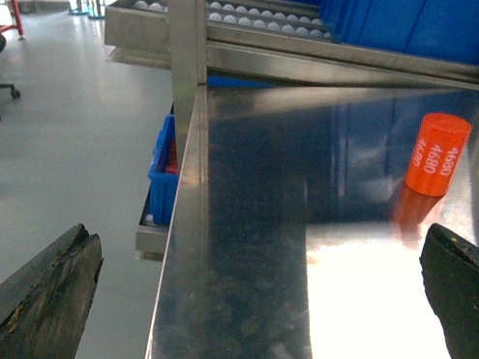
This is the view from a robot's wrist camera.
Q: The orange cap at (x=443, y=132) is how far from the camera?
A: About 40.0 centimetres.
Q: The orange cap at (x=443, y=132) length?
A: About 9.1 centimetres.
